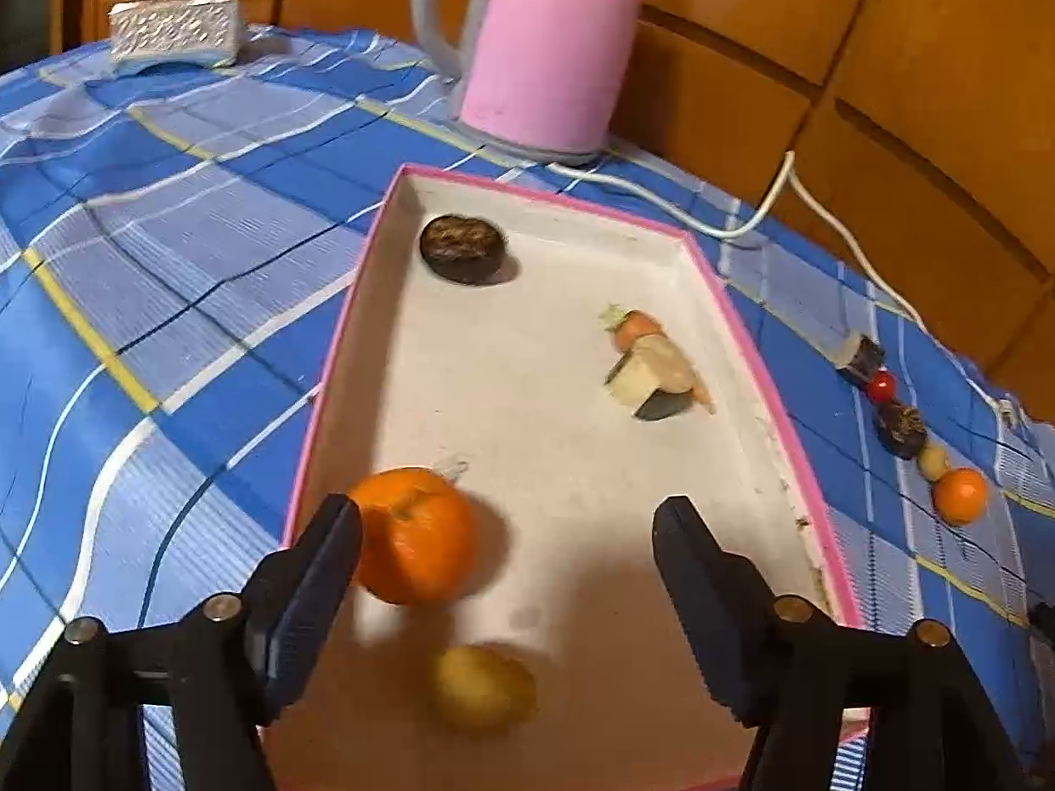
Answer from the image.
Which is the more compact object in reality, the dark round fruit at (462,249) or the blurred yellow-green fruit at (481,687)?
The blurred yellow-green fruit.
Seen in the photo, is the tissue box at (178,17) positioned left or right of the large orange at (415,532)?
Left.
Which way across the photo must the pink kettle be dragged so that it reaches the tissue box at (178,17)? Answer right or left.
Left.
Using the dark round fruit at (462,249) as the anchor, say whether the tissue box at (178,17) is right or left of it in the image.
Left.
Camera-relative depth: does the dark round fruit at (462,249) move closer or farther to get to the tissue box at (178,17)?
Farther.
